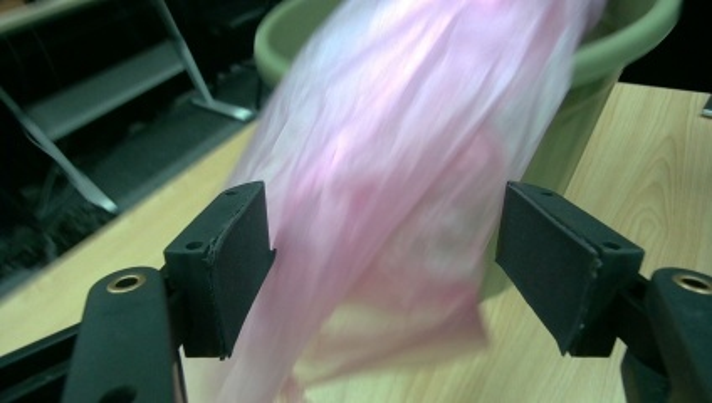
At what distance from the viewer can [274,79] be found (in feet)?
0.569

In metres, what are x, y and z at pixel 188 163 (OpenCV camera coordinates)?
(-0.781, -0.179, 1.701)

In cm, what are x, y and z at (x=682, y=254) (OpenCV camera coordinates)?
(25.4, 4.1, 28.1)

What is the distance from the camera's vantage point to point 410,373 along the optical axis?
0.833 feet

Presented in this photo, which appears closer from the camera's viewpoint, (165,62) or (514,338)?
(514,338)

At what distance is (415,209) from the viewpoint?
104 mm

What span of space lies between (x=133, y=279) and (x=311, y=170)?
55 millimetres

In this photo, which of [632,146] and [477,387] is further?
[632,146]

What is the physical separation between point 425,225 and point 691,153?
15.34 inches

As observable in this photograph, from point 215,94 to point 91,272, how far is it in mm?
2027

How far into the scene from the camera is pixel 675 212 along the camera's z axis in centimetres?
30.6

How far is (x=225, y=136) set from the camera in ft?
5.987

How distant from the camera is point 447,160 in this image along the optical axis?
0.107m

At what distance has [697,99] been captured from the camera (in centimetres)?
39.9

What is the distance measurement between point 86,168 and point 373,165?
2190 mm

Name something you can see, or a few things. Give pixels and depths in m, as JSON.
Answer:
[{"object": "blurred bag", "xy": [395, 168], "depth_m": 0.106}]

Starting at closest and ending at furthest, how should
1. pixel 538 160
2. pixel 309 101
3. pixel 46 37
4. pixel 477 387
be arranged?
pixel 309 101, pixel 538 160, pixel 477 387, pixel 46 37

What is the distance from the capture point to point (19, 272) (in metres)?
1.340
